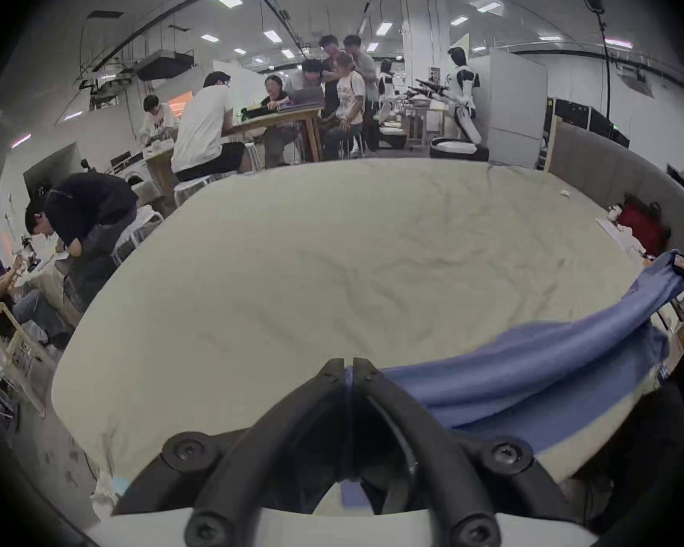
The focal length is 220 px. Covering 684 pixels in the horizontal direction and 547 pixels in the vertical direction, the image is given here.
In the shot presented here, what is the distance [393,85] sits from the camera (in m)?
2.54

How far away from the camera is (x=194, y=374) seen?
0.24m

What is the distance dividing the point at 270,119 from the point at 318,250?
1551 millimetres

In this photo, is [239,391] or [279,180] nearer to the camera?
[239,391]

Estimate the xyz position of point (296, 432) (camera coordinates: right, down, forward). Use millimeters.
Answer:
(-16, 55, 63)

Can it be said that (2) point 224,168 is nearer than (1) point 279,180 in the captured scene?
No

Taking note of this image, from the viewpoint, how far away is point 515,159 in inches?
92.25

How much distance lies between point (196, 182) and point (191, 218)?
82.3 cm

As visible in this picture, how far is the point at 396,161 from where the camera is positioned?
890 mm

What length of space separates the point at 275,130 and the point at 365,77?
1196 mm

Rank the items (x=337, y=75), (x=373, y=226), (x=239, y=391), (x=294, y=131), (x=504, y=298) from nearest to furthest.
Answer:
(x=239, y=391) < (x=504, y=298) < (x=373, y=226) < (x=337, y=75) < (x=294, y=131)

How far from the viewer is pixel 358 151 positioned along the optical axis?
269.5 cm

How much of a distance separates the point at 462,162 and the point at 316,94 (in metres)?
1.38

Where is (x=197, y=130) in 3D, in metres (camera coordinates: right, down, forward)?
(-0.963, -0.937, 1.077)

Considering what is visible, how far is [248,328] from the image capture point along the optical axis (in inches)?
11.61

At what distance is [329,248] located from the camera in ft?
1.40

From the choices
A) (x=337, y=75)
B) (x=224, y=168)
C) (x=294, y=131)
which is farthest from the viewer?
(x=294, y=131)

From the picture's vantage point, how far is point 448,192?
0.60 metres

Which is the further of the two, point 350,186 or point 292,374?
point 350,186

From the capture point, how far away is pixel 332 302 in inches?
12.69

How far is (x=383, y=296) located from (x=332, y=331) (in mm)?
92

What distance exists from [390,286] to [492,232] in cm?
30.4

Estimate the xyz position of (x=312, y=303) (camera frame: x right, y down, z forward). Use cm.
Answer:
(-4.3, 4.4, 32.3)
